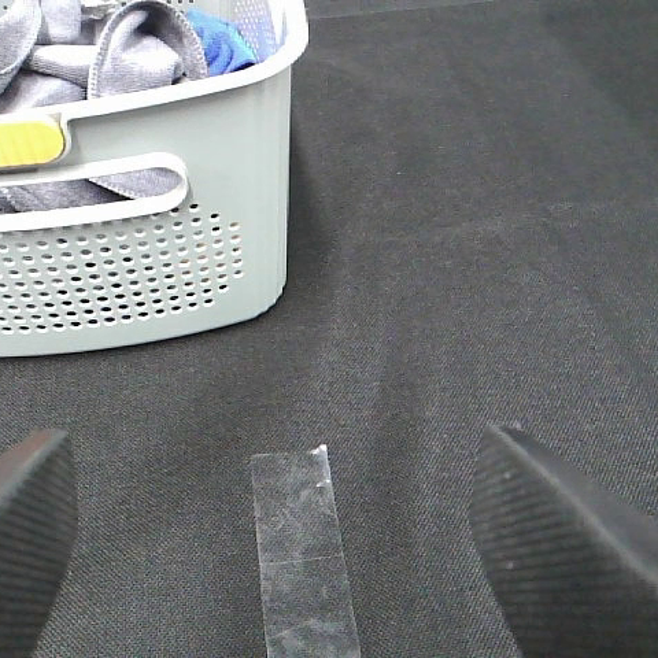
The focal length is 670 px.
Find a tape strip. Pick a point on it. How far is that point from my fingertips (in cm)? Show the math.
Where the fingertips would meet: pixel (272, 476), depth ≈ 12.1 cm
Tape strip: pixel (305, 549), depth ≈ 35.6 cm
Forward = object depth - fingertip depth = 35.6 - 12.1 = 23.5 cm
Right of the fingertips ≈ 1.7 cm
Down from the fingertips ≈ 9.9 cm
Straight-line distance = sqrt(forward^2 + right^2 + down^2) = sqrt(23.5^2 + 1.7^2 + 9.9^2) = 25.6 cm
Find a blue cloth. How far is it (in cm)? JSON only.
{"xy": [229, 41], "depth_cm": 54.7}
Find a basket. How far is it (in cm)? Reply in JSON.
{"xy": [84, 273], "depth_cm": 37.6}
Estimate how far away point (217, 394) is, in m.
0.42
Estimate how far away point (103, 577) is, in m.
0.35
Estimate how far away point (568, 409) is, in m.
0.40
